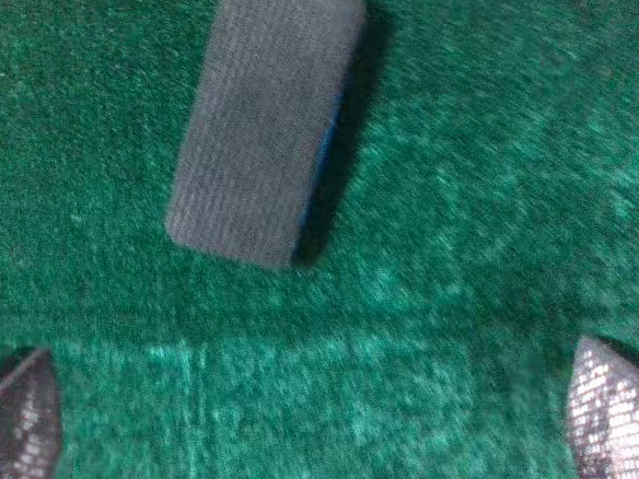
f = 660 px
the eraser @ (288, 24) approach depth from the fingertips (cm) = 16.4
